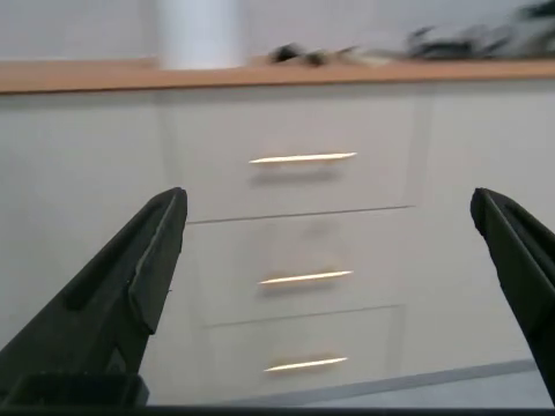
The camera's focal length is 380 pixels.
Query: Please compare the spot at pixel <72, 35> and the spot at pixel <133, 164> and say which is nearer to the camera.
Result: The spot at pixel <133, 164>
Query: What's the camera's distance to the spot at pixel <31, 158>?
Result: About 22.6 inches
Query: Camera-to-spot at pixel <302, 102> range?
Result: About 22.5 inches
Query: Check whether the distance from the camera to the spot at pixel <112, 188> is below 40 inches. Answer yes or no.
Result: Yes
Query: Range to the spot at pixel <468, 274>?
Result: About 30.0 inches
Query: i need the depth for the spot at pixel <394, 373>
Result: About 34.0 inches
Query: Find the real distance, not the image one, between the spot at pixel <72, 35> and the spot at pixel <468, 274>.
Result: About 44.9 inches
